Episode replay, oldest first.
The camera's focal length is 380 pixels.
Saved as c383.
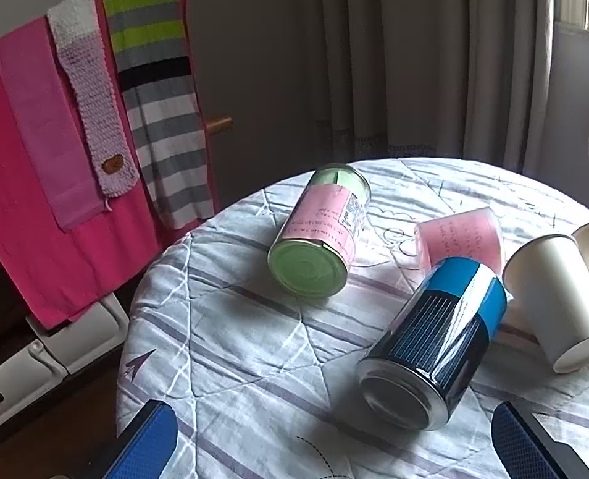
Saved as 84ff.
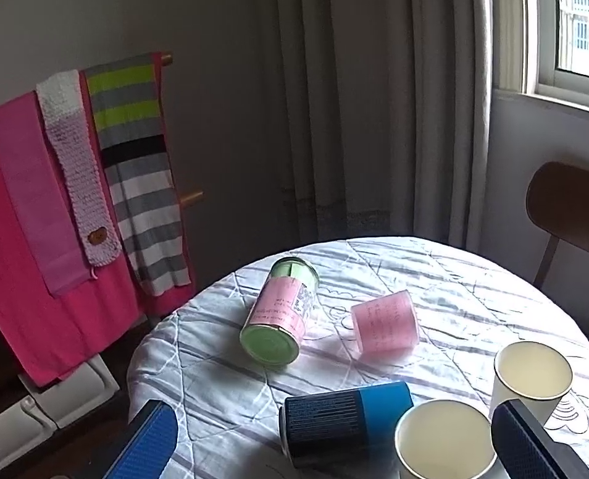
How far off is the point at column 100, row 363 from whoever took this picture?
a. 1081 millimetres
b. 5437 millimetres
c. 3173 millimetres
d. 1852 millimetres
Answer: a. 1081 millimetres
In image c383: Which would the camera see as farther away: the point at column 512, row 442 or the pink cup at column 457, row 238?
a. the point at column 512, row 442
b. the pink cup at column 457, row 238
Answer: b. the pink cup at column 457, row 238
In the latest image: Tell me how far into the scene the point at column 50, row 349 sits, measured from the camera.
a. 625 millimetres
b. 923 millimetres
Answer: b. 923 millimetres
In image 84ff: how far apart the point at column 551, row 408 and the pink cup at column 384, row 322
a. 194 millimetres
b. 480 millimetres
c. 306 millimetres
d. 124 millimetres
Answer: a. 194 millimetres
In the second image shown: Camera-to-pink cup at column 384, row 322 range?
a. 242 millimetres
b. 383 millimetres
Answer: b. 383 millimetres
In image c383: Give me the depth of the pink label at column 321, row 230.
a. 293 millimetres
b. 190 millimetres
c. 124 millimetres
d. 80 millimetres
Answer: a. 293 millimetres
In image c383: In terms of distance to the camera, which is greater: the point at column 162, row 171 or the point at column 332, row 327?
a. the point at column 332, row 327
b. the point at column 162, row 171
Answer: b. the point at column 162, row 171
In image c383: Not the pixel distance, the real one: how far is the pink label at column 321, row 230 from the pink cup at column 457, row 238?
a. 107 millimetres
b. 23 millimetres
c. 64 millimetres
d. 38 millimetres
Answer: a. 107 millimetres
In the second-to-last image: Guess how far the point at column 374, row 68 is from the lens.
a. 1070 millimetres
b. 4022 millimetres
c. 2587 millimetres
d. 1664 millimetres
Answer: a. 1070 millimetres
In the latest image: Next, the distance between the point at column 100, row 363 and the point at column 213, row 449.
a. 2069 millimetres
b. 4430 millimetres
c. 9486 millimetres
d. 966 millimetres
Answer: d. 966 millimetres
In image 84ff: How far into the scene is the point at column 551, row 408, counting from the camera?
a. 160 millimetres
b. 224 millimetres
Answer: b. 224 millimetres
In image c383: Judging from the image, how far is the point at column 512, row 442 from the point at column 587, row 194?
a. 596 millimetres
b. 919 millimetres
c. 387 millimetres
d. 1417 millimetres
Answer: b. 919 millimetres
